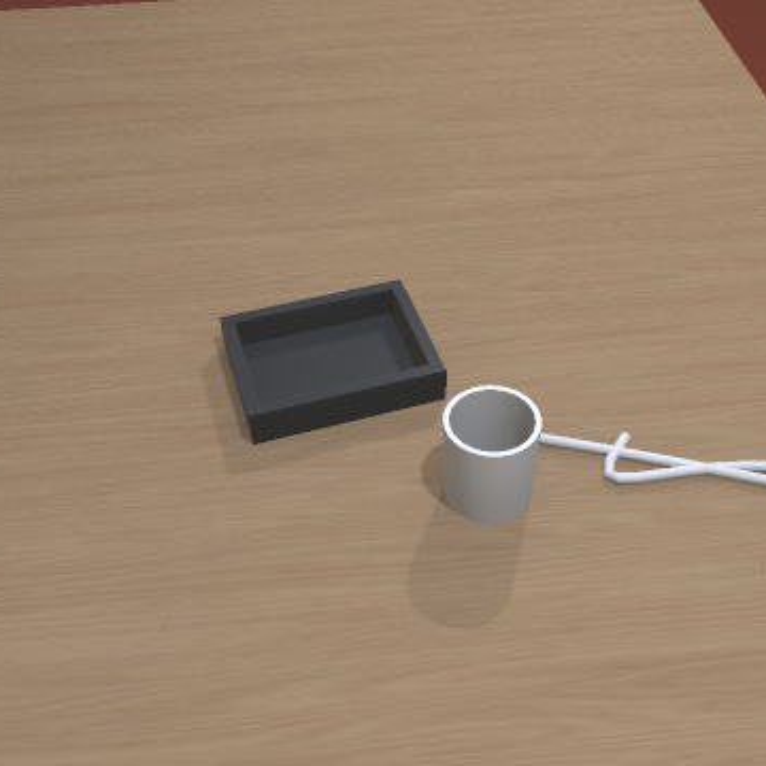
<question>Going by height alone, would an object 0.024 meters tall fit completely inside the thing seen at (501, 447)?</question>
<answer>yes</answer>
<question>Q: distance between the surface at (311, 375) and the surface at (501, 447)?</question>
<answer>0.100 meters</answer>
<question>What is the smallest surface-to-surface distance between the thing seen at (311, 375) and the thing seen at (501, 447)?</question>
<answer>0.038 meters</answer>
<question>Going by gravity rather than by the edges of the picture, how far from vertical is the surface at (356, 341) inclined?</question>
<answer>90 degrees</answer>
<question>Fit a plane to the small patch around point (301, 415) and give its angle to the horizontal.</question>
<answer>89 degrees</answer>
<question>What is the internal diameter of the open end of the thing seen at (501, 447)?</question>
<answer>0.034 meters</answer>
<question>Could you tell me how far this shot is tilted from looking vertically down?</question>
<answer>46 degrees</answer>
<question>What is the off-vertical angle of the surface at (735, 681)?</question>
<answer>90 degrees</answer>
